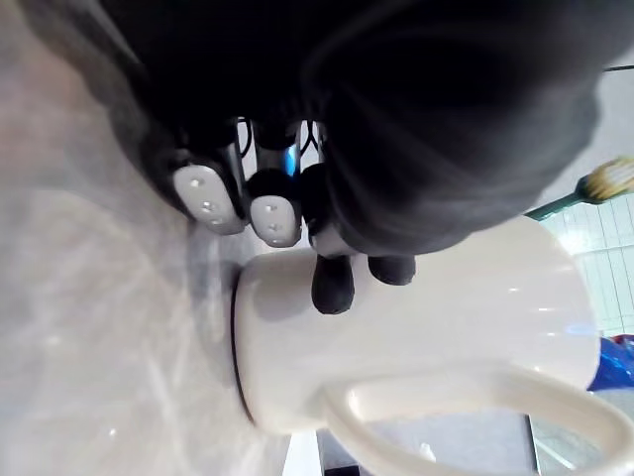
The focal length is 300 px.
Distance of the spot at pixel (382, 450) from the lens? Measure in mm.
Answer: Approximately 104 millimetres.
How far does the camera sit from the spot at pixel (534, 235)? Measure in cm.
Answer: I'd estimate 13.9 centimetres.
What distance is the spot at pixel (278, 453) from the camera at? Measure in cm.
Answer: Depth: 17.6 centimetres.
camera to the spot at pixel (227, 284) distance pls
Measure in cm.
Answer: Close to 13.6 centimetres.
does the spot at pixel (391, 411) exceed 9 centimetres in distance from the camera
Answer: Yes
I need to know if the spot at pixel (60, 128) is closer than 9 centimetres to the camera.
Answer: Yes
